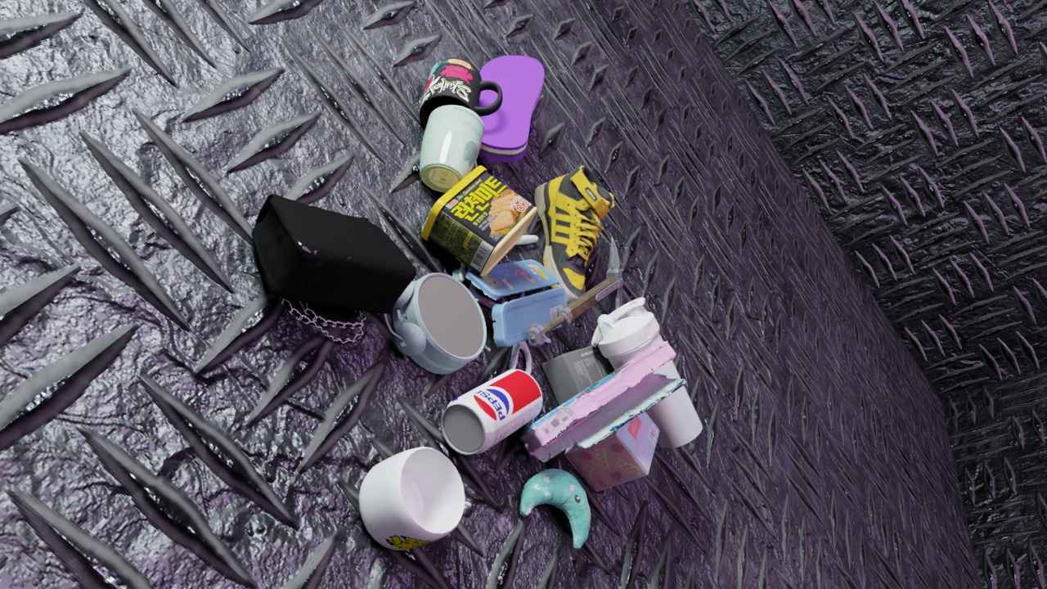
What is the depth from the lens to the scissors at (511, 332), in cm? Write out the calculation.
Opposite edges: (482, 294), (482, 380)
True span parallel to the image plane ≈ 12.3 cm
Apparent span = 380 − 294 = 86 px
Focal length ≈ 750 px
Depth = focal length × true span ÷ apparent span = 750 × 12.3 ÷ 86 = 107.3 cm
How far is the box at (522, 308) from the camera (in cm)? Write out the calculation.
Opposite edges: (495, 266), (526, 339)
True span parallel to the image plane ≈ 11.3 cm
Apparent span = √((526 − 495)² + (339 − 266)²) = 79 px
Depth = focal length × true span ÷ apparent span = 750 × 11.3 ÷ 79 = 107.3 cm
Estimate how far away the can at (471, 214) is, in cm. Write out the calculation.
Opposite edges: (505, 184), (451, 255)
True span parallel to the image plane ≈ 12.1 cm
Apparent span = √((505 − 451)² + (255 − 184)²) = 89 px
Depth = focal length × true span ÷ apparent span = 750 × 12.1 ÷ 89 = 102.0 cm
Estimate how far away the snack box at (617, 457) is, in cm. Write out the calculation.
Opposite edges: (577, 471), (659, 429)
True span parallel to the image plane ≈ 12.9 cm
Apparent span = √((659 − 577)² + (471 − 429)²) = 92 px
Depth = focal length × true span ÷ apparent span = 750 × 12.9 ÷ 92 = 105.2 cm
